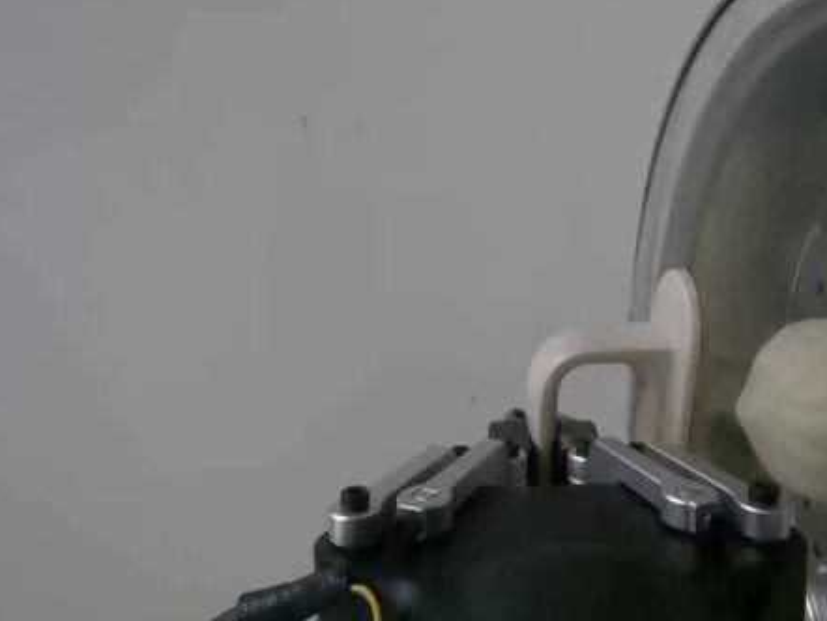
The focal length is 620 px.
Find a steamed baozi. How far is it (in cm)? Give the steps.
Pixel: (814, 408)
Endpoints: (817, 320), (817, 498)
Size in pixels = 498 - 320 = 178 px
Actual size: about 7.3 cm
Depth = focal length * actual size / size in pixels = 620 * 7.3 / 178 = 25.4 cm
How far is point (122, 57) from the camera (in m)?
0.49
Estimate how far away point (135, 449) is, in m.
0.53
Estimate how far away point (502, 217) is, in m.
0.50
